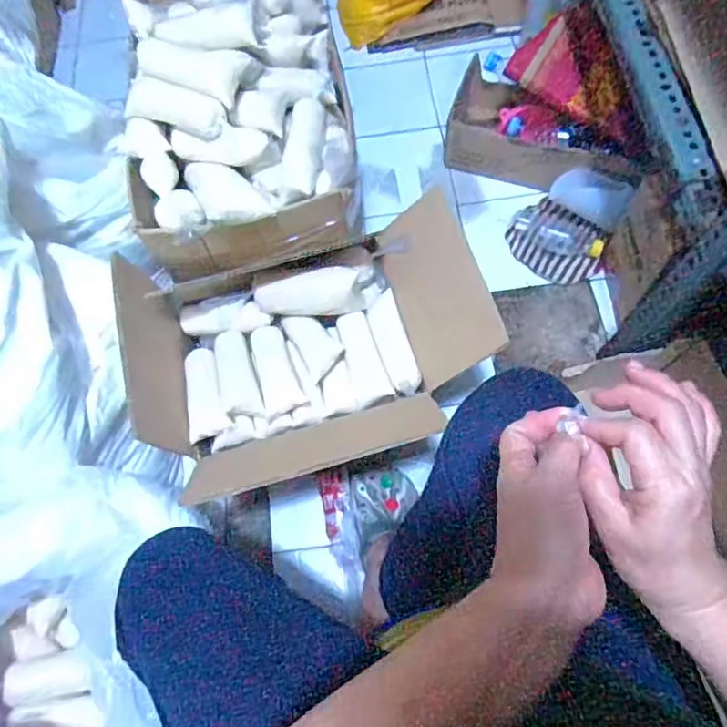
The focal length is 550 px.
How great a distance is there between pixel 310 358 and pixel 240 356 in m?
0.099

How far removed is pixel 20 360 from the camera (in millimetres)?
588

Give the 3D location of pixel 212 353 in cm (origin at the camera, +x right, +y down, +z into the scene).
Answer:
(-21.4, -1.5, 78.7)

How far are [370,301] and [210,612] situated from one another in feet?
1.490

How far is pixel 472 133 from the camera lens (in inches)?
40.71

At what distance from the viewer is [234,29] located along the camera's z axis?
0.690 m

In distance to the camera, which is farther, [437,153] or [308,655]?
[437,153]

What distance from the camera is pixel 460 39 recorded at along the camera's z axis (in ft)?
4.021

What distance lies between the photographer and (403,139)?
1.113 m

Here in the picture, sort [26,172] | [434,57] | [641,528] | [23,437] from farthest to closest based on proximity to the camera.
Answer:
[434,57]
[26,172]
[23,437]
[641,528]

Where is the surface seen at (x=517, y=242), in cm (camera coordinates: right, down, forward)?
(28.3, -22.1, 101.3)

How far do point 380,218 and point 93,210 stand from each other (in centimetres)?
49.3

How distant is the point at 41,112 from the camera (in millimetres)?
639

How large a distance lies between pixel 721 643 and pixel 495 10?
1.317 meters

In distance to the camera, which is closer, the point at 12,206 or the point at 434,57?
the point at 12,206

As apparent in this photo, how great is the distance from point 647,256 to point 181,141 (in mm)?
683

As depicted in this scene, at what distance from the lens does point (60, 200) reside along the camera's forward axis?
0.756m

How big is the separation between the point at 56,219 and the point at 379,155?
2.009 ft

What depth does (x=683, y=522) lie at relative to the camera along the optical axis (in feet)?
0.991

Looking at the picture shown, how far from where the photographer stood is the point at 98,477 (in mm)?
618

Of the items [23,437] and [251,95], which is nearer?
[23,437]

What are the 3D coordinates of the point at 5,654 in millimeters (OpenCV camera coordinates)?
(-434, 352, 670)

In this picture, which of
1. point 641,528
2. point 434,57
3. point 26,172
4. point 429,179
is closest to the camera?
point 641,528
